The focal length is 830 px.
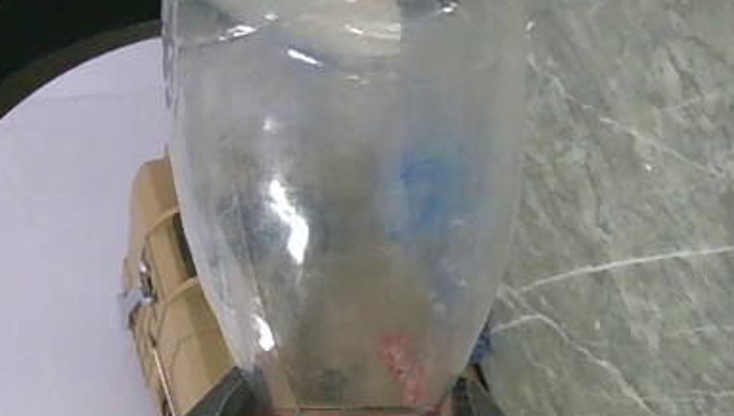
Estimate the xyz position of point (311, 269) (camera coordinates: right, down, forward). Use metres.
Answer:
(-0.008, 0.009, 0.115)

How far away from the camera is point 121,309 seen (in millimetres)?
769

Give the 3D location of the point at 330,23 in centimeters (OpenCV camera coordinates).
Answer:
(-0.5, -2.4, 11.4)

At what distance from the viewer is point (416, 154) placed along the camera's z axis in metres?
0.114

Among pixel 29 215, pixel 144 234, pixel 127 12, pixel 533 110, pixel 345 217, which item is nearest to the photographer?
pixel 345 217

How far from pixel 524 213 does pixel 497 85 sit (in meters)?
0.443

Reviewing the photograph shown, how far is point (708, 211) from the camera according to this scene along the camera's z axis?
0.409 metres

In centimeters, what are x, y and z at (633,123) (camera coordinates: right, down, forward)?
(14.4, -4.5, 44.9)

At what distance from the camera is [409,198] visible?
114mm

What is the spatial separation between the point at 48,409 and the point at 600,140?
0.533 m

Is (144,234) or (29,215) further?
(29,215)

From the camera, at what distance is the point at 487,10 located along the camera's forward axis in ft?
0.389

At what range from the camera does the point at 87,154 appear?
87.6cm

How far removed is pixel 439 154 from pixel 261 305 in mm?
33

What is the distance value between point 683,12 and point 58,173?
25.51 inches

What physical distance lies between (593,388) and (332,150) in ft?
1.437

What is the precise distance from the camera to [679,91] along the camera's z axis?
418mm

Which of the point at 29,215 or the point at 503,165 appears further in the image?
the point at 29,215

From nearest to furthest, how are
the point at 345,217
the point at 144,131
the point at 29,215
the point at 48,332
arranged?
the point at 345,217 → the point at 48,332 → the point at 29,215 → the point at 144,131

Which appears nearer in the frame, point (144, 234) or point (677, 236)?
point (677, 236)

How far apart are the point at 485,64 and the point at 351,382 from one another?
1.92 inches

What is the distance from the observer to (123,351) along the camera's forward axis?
77.7 centimetres

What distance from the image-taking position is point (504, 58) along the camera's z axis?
121 mm
